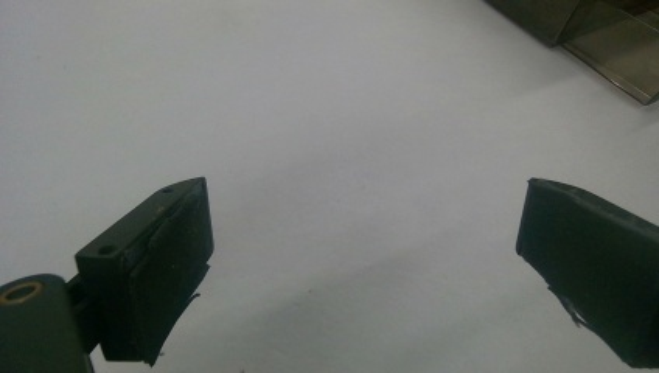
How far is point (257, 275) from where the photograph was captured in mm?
135

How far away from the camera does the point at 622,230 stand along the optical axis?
65 millimetres

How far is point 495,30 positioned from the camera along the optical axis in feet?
0.735

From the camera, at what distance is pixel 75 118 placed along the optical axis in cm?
18.9

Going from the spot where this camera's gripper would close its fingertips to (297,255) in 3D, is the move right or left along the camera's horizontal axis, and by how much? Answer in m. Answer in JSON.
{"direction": "left", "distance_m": 0.023}

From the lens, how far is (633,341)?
6.4 centimetres

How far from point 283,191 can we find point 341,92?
0.240 ft

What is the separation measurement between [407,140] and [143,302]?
0.140 metres

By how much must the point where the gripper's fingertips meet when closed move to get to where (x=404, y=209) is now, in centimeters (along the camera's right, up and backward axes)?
(2.4, -0.3, -3.7)

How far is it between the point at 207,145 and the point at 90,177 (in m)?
0.058

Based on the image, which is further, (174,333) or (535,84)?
(535,84)

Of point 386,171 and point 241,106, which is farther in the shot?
point 241,106

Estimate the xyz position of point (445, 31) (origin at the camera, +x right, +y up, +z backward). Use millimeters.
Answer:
(77, 104, -224)

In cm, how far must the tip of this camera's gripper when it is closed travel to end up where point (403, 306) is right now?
4.4

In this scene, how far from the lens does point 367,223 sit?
14.7 centimetres

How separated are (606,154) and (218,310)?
192 mm

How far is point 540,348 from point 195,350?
4.81 inches

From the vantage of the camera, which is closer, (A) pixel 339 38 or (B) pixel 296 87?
(B) pixel 296 87

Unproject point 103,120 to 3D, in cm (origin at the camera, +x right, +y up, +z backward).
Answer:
(-12.7, 3.7, -18.8)

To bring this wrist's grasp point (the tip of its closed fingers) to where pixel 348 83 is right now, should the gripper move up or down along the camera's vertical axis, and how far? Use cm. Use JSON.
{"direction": "up", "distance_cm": 6.8}

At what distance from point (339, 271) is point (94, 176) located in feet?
0.427

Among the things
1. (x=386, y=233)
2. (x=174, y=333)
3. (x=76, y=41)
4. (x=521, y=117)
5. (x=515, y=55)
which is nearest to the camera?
(x=174, y=333)

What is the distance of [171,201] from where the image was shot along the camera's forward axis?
7.6cm

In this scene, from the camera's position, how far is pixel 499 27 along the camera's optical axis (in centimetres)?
22.6

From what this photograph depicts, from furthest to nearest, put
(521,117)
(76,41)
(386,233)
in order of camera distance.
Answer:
(76,41)
(521,117)
(386,233)

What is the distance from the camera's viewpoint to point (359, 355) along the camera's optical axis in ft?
0.387

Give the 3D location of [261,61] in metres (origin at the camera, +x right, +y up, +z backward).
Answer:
(-0.043, 0.079, -0.213)
